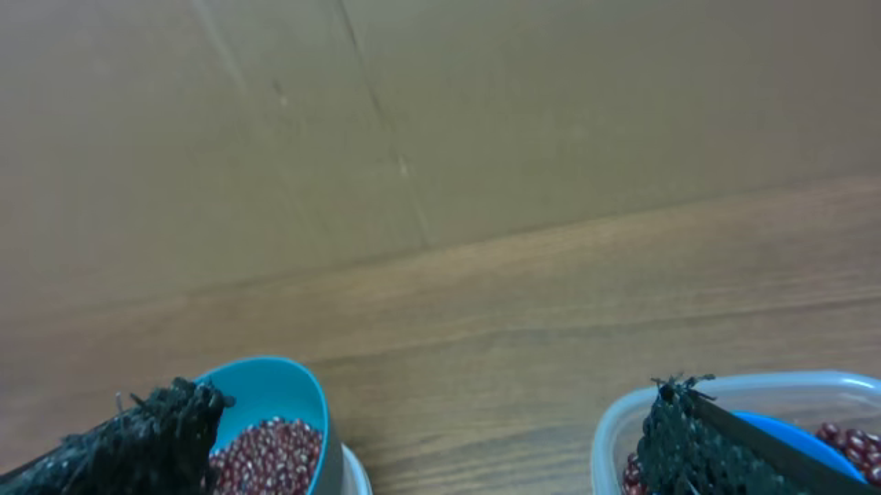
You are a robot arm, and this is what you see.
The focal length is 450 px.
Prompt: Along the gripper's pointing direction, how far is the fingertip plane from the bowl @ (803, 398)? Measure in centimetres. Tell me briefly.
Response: About 11.0 centimeters along the axis.

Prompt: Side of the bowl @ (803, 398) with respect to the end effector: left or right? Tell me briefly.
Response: Right, as far as I can tell.

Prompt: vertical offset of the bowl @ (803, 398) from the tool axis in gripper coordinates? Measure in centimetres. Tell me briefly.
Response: It's 10.1 centimeters down in the gripper's frame.

